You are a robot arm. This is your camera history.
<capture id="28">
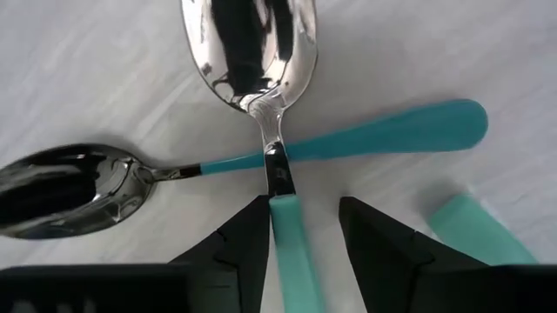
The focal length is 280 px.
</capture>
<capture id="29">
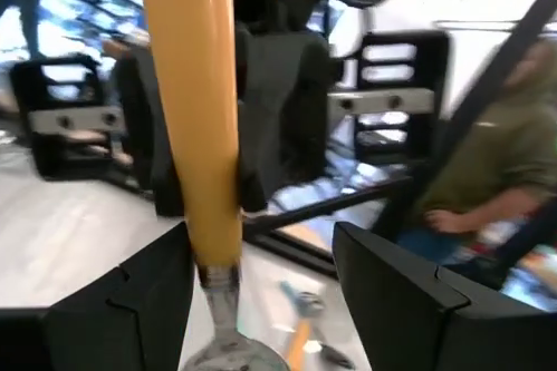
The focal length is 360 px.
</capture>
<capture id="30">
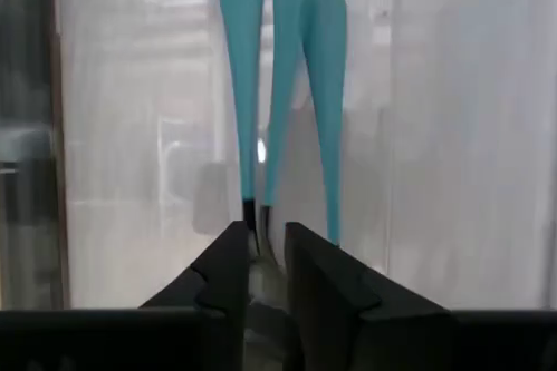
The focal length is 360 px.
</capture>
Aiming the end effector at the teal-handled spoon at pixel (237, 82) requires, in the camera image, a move up.
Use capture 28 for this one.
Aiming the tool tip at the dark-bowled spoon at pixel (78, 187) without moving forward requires 8.6 centimetres left and 1.0 centimetres up.
